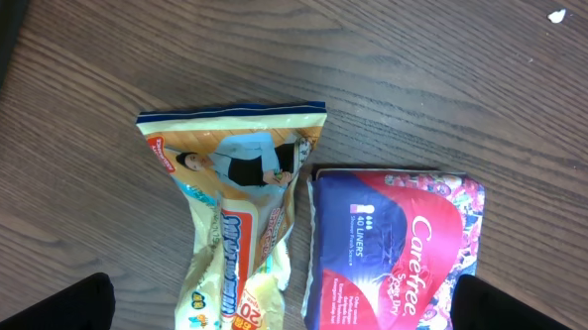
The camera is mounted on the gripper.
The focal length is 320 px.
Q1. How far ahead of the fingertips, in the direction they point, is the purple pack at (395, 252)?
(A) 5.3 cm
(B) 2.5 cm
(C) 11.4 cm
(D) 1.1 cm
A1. (C) 11.4 cm

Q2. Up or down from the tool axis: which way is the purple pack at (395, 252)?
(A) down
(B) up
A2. (A) down

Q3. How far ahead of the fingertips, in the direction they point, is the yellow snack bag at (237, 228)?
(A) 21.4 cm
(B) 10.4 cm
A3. (B) 10.4 cm

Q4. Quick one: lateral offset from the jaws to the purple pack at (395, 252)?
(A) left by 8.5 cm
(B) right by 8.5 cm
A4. (B) right by 8.5 cm

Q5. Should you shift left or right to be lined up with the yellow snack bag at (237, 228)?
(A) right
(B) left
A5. (B) left

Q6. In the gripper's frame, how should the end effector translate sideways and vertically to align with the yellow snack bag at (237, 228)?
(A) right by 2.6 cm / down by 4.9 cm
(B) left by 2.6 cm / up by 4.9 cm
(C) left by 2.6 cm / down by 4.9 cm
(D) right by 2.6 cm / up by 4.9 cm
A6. (C) left by 2.6 cm / down by 4.9 cm

